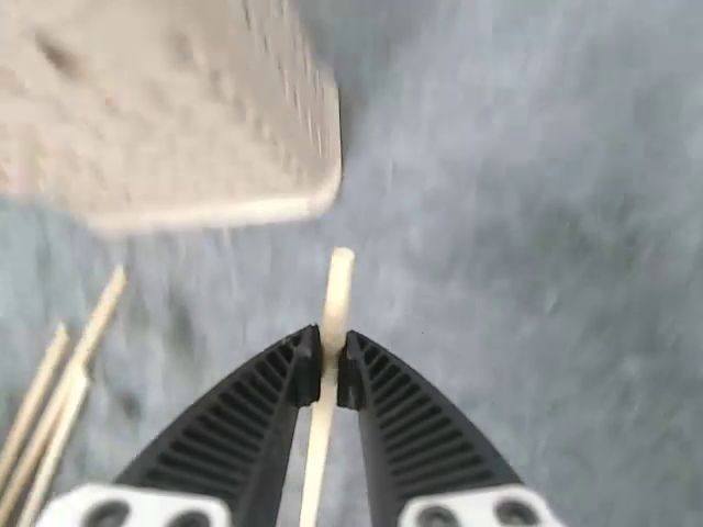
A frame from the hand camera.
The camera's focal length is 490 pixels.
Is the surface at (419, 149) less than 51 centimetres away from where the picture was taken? Yes
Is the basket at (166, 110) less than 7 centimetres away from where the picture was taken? No
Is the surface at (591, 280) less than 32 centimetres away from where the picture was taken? Yes
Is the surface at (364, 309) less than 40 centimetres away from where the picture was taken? Yes
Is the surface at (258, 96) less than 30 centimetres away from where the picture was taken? Yes
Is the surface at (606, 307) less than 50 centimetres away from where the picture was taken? Yes
